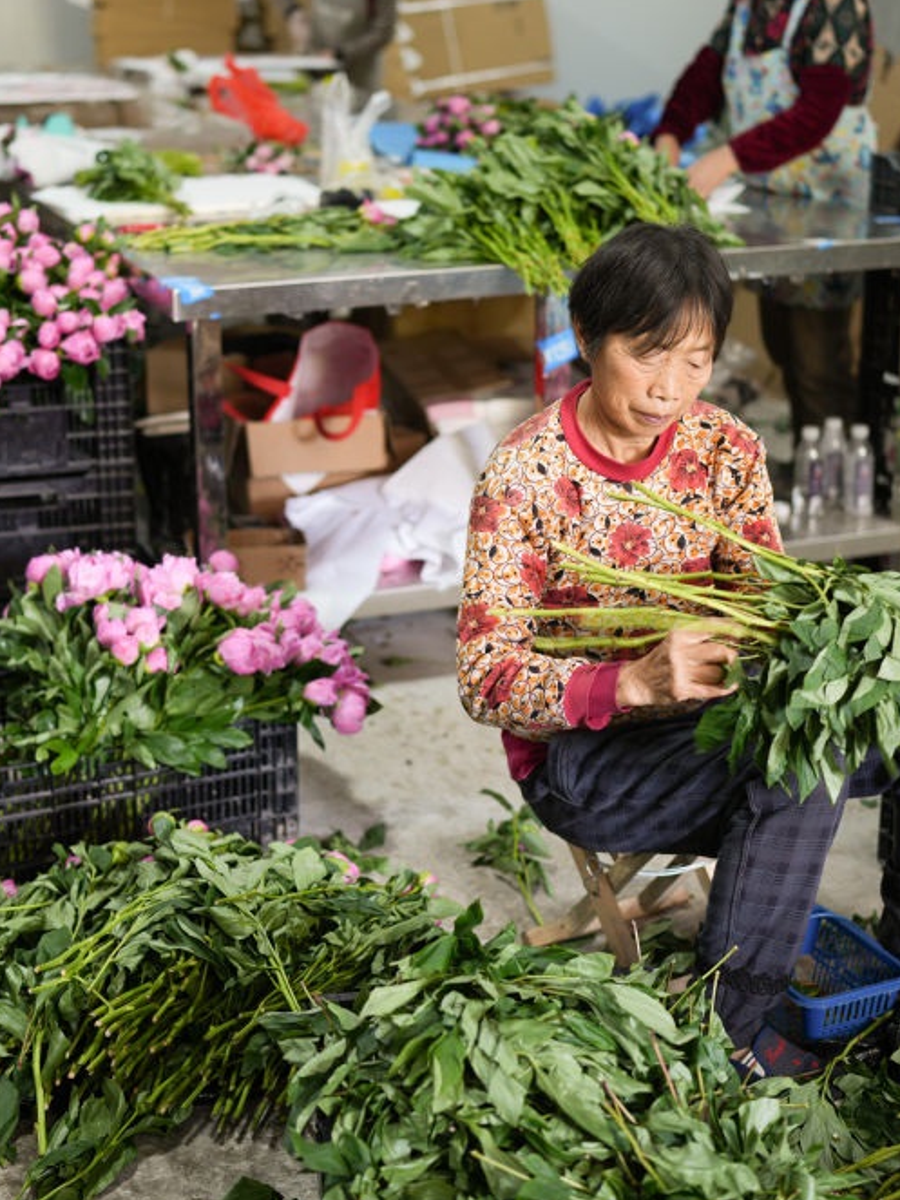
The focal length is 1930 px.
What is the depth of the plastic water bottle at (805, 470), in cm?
491.0
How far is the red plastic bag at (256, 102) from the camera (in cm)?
551.2
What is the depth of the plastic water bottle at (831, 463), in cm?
494.1
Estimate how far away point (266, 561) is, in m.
4.445
